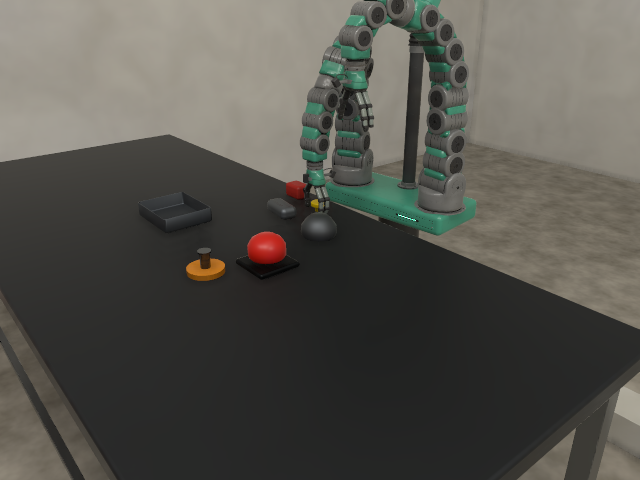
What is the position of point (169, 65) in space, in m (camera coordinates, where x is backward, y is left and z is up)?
(-3.867, 1.026, 1.190)

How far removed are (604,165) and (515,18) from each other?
165.8 centimetres

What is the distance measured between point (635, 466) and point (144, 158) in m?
2.422

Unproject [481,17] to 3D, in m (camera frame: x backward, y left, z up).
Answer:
(-5.776, -1.645, 2.266)

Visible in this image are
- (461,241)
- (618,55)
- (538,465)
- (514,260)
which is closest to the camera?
(538,465)

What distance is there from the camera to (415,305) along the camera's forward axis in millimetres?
1465

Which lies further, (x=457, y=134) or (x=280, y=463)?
(x=457, y=134)

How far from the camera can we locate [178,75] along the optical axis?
3.930 m

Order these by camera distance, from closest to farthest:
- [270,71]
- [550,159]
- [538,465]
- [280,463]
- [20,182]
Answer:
[280,463] → [538,465] → [20,182] → [270,71] → [550,159]

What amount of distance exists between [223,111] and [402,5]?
276.4 cm

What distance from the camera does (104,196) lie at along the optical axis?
2.227 metres

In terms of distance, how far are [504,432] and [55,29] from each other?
3396 mm

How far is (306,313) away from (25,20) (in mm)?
2846

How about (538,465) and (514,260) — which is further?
(514,260)

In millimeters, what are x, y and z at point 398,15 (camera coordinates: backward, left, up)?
(-1672, -231, 662)

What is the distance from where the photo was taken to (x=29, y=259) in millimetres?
1716

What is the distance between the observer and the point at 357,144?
223.4cm

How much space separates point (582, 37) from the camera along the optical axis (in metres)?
5.065

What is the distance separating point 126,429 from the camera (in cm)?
105.8

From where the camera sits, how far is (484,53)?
5871 mm

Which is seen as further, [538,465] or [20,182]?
[20,182]

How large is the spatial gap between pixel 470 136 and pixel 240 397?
564.4cm

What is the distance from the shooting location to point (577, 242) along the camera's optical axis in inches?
152.33
